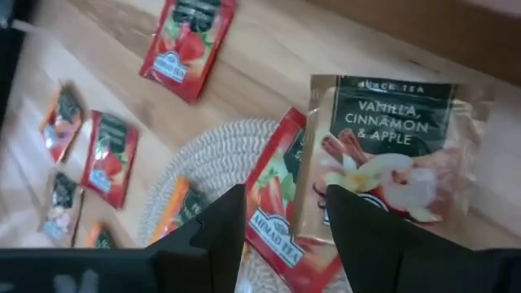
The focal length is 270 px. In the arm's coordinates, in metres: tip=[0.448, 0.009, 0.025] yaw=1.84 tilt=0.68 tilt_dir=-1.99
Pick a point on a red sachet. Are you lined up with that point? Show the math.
Red sachet: pixel (280, 203)
Spot straight below the gripper: (307, 187)
Error right in the picture ≈ -0.015 m
Error up in the picture ≈ -0.008 m
Picture right, in the arm's axes = (cos(yaw), sin(yaw)) = (cos(1.84), sin(1.84)) = (-0.266, 0.964)
Picture up, in the arm's axes = (-sin(yaw), cos(yaw)) = (-0.964, -0.266)
Move = error right × picture right + error up × picture up = -0.015 × (-0.266, 0.964) + (-0.008) × (-0.964, -0.266) = (0.012, -0.012) m
New position = tip + move = (0.448, 0.009) + (0.012, -0.012) = (0.460, -0.003) m
Length of the move = √(0.012² + (-0.012)²) = 0.017 m
Lined up (within 0.02 m)? 0.017 < 0.02, so yes
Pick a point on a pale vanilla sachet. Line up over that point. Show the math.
Pale vanilla sachet: pixel (391, 155)
Spot straight below the gripper: (307, 187)
Error right in the picture ≈ 0.037 m
Error up in the picture ≈ 0.016 m
Picture right, in the arm's axes = (cos(yaw), sin(yaw)) = (cos(1.84), sin(1.84)) = (-0.266, 0.964)
Picture up, in the arm's axes = (-sin(yaw), cos(yaw)) = (-0.964, -0.266)
Move = error right × picture right + error up × picture up = 0.037 × (-0.266, 0.964) + 0.016 × (-0.964, -0.266) = (-0.025, 0.031) m
New position = tip + move = (0.448, 0.009) + (-0.025, 0.031) = (0.423, 0.040) m
Length of the move = √((-0.025)² + 0.031²) = 0.040 m
Lined up before moving (within 0.02 m)? 0.040 ≥ 0.02, so no
